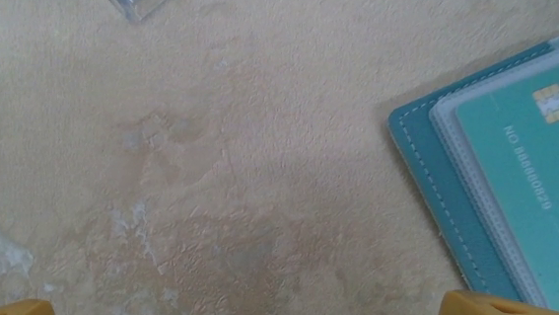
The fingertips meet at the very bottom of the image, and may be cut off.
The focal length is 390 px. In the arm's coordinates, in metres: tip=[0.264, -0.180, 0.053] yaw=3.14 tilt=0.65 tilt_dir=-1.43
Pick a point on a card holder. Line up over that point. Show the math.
Card holder: at (416, 151)
Where the gripper would land: (255, 293)
Offset right in the image ≈ 0.054 m
Offset up in the image ≈ 0.046 m
Image right, in the arm's axes = (cos(yaw), sin(yaw)) = (cos(3.14), sin(3.14)) = (-1.000, 0.002)
Image up, in the arm's axes = (-sin(yaw), cos(yaw)) = (-0.002, -1.000)
Move = offset right × image right + offset up × image up = 0.054 × (-1.000, 0.002) + 0.046 × (-0.002, -1.000) = (-0.054, -0.046) m
Goal = tip + move = (0.264, -0.180) + (-0.054, -0.046) = (0.210, -0.226) m
Distance to move = √((-0.054)² + (-0.046)²) = 0.071 m
Lined up already (within 0.02 m)? 0.071 ≥ 0.02, so no
